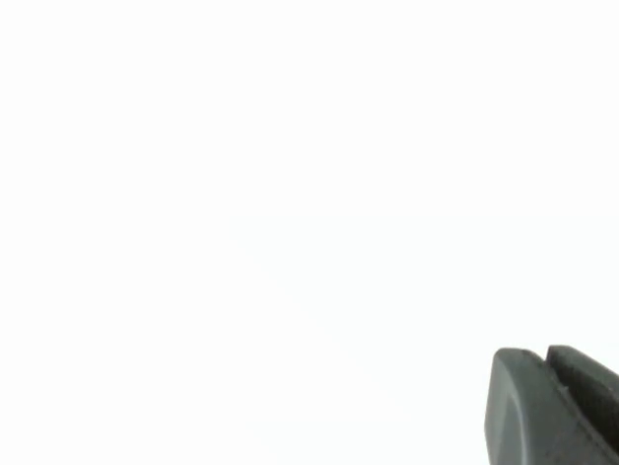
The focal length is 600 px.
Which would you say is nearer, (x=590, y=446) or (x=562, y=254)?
(x=590, y=446)

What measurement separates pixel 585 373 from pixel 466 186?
0.40 m

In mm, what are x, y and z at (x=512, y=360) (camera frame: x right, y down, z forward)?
(36, 23, 107)

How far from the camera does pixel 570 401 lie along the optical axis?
92 mm

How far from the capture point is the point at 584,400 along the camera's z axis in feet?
0.32

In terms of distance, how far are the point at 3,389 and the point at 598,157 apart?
1.709 feet

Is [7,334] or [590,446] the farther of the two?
[7,334]

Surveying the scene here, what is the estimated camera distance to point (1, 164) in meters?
0.49

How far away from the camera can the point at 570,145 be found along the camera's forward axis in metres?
0.48

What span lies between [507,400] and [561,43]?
1.474 ft

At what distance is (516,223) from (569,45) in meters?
0.15

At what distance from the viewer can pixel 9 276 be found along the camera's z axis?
0.50 m

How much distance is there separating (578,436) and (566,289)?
44.2cm

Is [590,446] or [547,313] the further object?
[547,313]

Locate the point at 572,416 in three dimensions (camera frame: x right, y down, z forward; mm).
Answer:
(38, 27, 87)

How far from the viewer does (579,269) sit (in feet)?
1.60

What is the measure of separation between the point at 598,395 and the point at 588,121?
1.448ft

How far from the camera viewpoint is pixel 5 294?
498mm

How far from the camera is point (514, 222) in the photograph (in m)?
0.49

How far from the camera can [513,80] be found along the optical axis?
0.48 metres

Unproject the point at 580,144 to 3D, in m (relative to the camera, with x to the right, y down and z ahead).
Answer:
(0.216, -0.070, 0.484)
